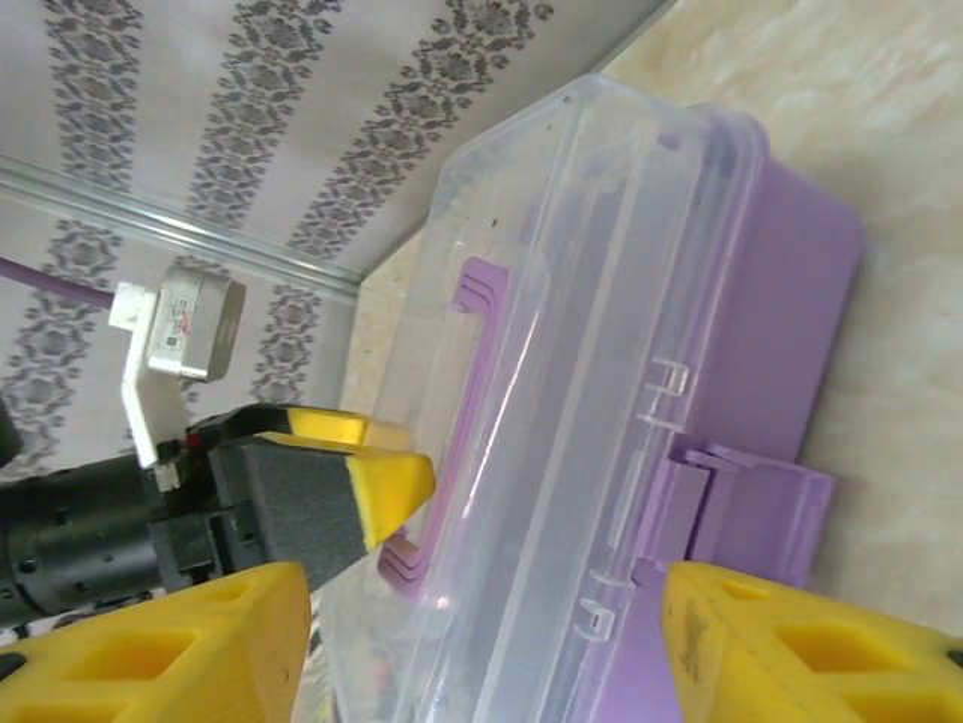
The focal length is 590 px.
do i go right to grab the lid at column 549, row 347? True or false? True
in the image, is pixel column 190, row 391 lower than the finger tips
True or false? False.
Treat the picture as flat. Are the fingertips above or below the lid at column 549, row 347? In the picture, the fingertips are below the lid at column 549, row 347.
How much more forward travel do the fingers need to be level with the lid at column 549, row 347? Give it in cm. 10 centimeters along the approach axis.
